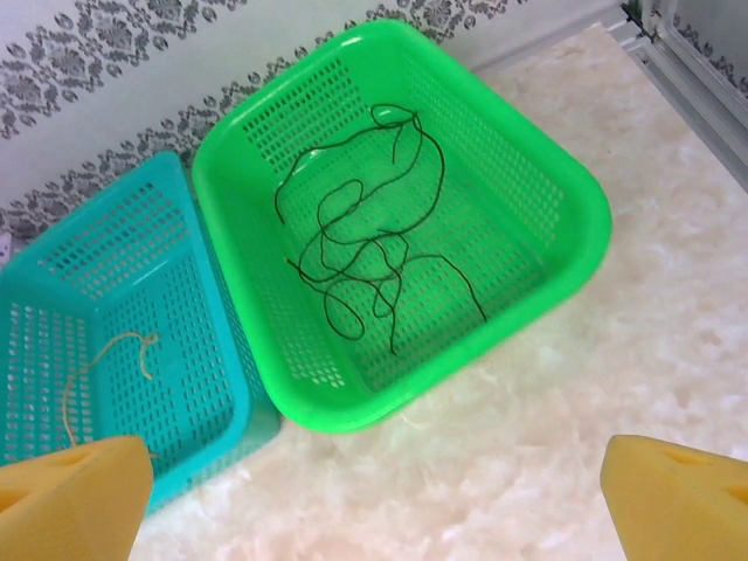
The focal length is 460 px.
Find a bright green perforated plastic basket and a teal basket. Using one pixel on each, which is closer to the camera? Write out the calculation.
Bright green perforated plastic basket: at (520, 219), depth ~ 39.9 cm
Teal basket: at (125, 265), depth ~ 55.8 cm
Comparison: 39.9 < 55.8
Answer: bright green perforated plastic basket
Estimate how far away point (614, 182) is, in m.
0.401
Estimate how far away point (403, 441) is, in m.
0.371
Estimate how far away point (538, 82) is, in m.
0.484
